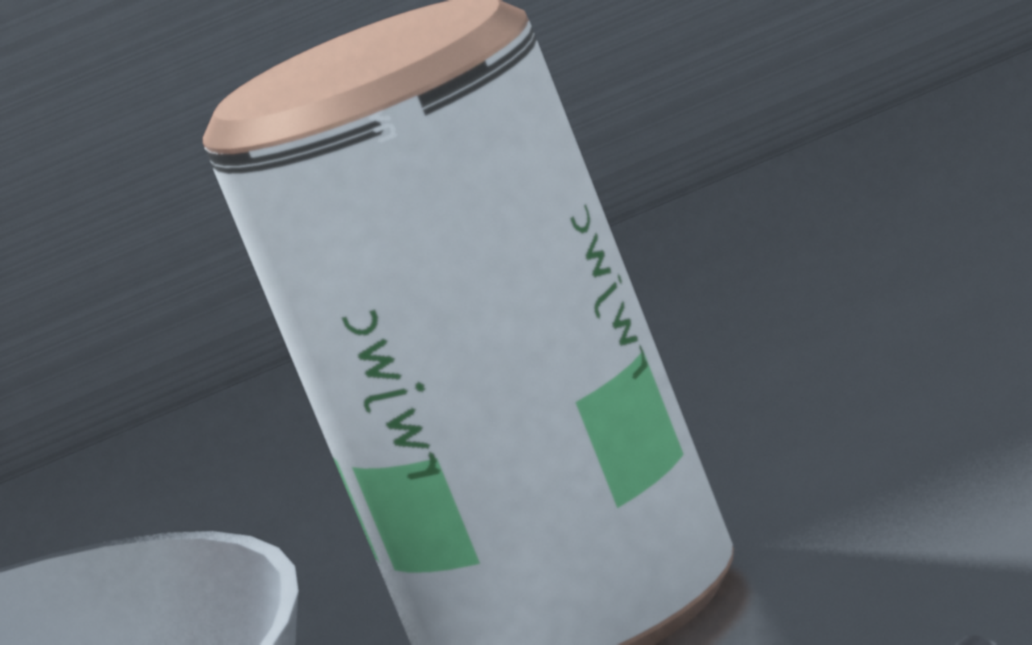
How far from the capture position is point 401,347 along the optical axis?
69.4 cm

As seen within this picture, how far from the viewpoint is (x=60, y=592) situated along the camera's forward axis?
0.757m

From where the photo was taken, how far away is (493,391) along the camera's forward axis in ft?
2.281

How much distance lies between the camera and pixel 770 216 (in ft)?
3.206

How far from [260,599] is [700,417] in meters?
0.161

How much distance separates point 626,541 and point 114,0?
354 mm

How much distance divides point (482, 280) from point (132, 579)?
108mm

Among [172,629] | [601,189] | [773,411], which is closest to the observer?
[172,629]

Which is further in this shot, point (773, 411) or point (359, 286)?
point (773, 411)

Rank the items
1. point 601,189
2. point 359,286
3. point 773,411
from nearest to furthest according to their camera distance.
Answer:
point 359,286 < point 773,411 < point 601,189

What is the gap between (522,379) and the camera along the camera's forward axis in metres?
0.696

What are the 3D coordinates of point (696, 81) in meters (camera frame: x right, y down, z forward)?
(0.050, -0.067, 1.043)

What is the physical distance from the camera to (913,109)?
102.6 centimetres

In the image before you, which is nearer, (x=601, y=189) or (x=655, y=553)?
(x=655, y=553)

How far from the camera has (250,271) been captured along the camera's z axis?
40.65 inches

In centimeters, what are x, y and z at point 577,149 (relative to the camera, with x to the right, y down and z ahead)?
(1.2, -3.3, 71.5)

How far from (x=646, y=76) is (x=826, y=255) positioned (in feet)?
0.443

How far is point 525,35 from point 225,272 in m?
0.341

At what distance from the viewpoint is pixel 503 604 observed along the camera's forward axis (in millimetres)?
708

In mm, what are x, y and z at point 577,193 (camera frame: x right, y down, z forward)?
(12, -24, 706)

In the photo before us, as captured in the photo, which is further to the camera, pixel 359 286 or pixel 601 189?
pixel 601 189

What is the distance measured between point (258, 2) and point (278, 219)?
0.331 m

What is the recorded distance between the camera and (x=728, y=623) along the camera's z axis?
0.713m
